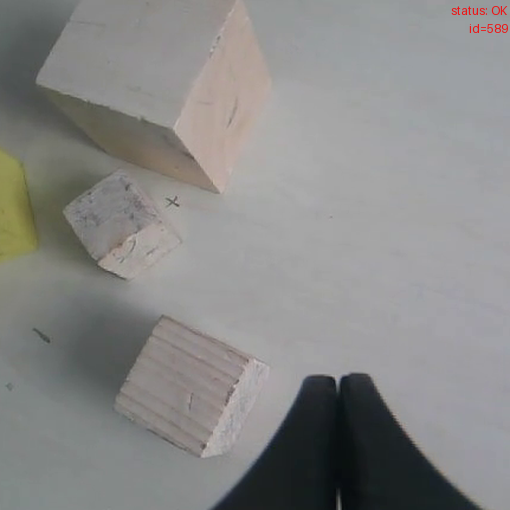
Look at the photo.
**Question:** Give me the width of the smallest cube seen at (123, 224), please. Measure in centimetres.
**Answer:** Looks like 4.2 cm.

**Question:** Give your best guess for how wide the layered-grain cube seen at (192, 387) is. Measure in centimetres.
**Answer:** Around 6.4 cm, I'd say.

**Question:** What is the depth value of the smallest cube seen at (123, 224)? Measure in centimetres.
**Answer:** It's roughly 30.7 cm from the lens.

